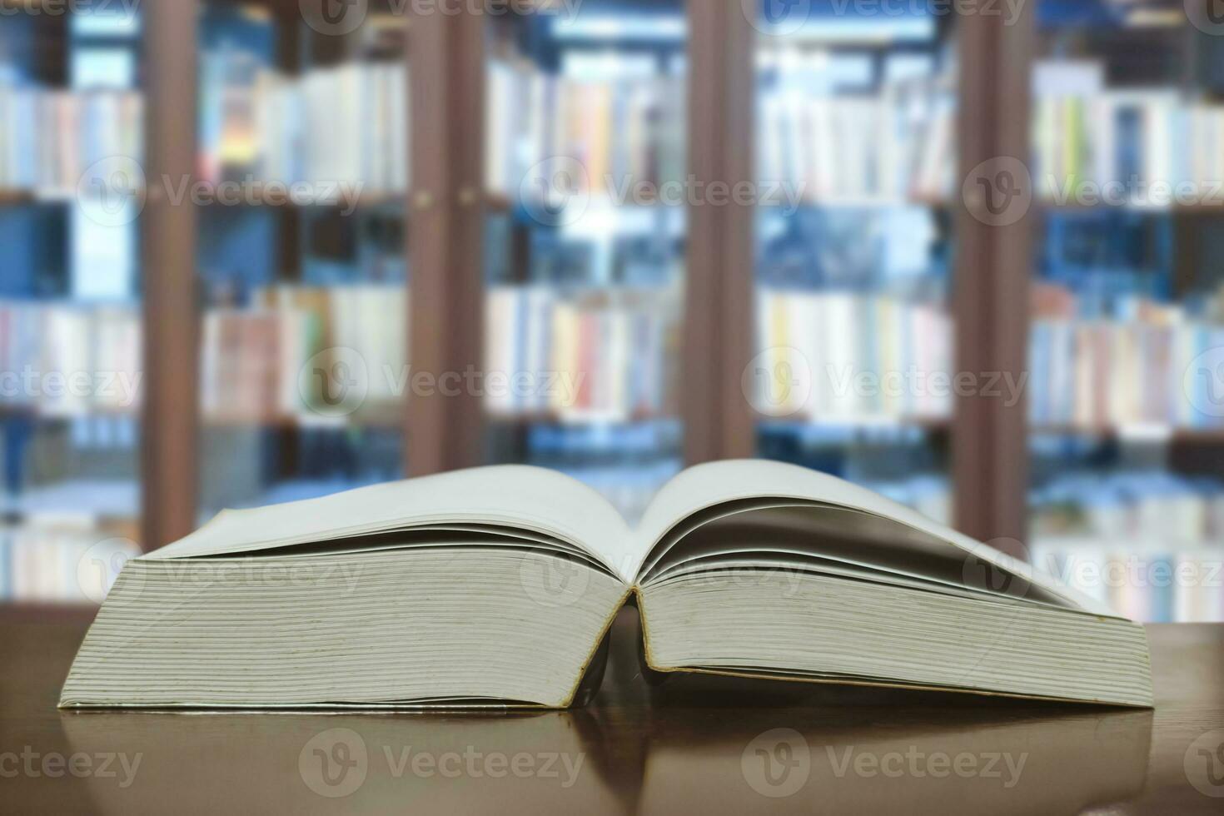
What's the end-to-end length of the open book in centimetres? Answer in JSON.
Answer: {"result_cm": 31.5}
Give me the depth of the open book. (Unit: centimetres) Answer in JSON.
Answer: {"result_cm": 43.7}
